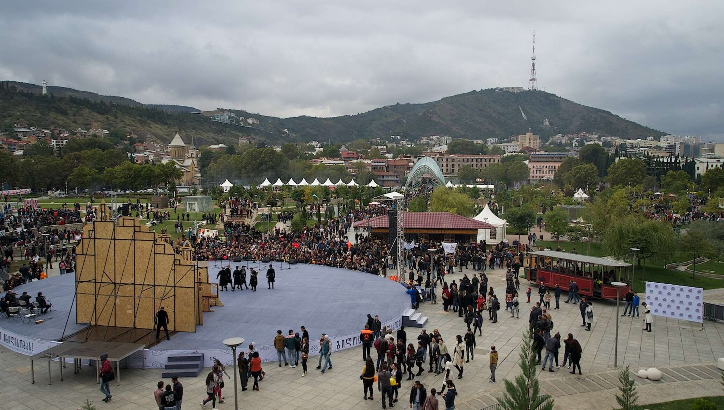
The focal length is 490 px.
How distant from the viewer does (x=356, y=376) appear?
12719 mm

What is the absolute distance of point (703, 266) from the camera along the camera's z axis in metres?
29.6

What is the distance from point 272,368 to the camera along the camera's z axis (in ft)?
43.8

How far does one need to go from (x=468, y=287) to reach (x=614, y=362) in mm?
5818

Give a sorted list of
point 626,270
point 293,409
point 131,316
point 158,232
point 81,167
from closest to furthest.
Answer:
point 293,409 < point 131,316 < point 626,270 < point 158,232 < point 81,167

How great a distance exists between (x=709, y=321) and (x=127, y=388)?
19.5m

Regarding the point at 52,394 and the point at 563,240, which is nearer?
the point at 52,394

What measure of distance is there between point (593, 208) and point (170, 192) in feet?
180

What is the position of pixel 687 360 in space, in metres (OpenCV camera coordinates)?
(9.35, 4.46, 13.95)

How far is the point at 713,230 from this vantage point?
30.7 meters

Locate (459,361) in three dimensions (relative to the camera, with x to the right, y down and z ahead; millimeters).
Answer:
(2498, 4015, 12484)

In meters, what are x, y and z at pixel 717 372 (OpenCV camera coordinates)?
(9.62, 4.52, 13.16)

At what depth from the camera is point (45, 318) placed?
56.2 ft

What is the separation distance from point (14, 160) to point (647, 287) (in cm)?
7751

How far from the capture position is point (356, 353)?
14.3 m

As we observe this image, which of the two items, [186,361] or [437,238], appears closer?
[186,361]

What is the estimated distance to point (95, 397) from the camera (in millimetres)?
11461

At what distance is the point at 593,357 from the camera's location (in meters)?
14.0

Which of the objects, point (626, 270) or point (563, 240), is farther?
point (563, 240)

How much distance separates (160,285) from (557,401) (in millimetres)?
11914

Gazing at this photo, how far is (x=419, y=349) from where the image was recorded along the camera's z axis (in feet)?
41.8

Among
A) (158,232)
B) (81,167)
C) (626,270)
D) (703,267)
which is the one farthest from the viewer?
(81,167)

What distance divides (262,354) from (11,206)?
146ft
